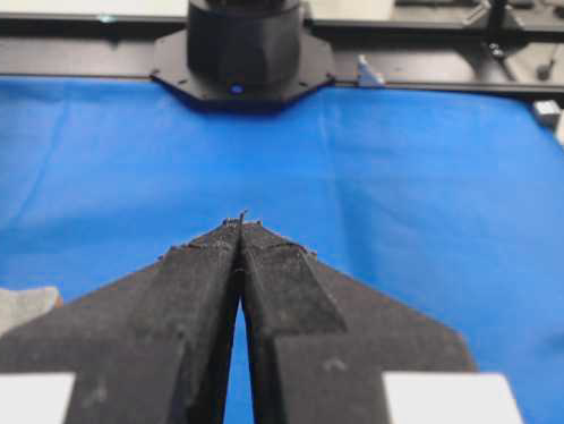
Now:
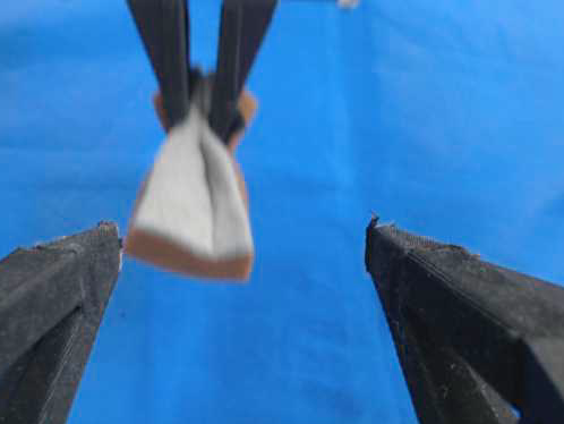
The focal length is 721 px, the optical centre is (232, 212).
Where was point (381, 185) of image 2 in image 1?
hidden
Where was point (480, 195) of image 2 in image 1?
[470, 343]
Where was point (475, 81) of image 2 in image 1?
[459, 255]
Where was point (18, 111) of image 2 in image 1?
[73, 280]
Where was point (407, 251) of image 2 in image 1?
on the gripper
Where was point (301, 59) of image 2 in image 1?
[311, 240]
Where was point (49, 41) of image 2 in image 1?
[100, 228]
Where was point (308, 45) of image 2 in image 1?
[316, 230]
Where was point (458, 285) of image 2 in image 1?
on the gripper
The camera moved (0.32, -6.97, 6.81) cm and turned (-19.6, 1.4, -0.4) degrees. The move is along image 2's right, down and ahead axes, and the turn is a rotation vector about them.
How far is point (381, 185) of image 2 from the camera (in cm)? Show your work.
Match in image 1: hidden, so can't triangulate
Depth ≈ 42.7 cm
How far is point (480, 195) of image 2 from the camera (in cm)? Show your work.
Match in image 1: (470, 343)
Lens distortion: small
With the camera's turn undone = (470, 343) rotated by (19.6, -1.4, 0.4) degrees = (450, 95)
Parallax in y = 95 − 195 = -100 px
Pixels from centre = 95 − 212 = -117 px
Depth = (focal length × move down − pixels from centre × move ahead) ÷ parallax = (721 × (-6.97) − (-117) × 6.81) ÷ (-100) = (-5025.37 − (-796.77)) ÷ (-100) = -4228.6 ÷ (-100) = 42.3 cm
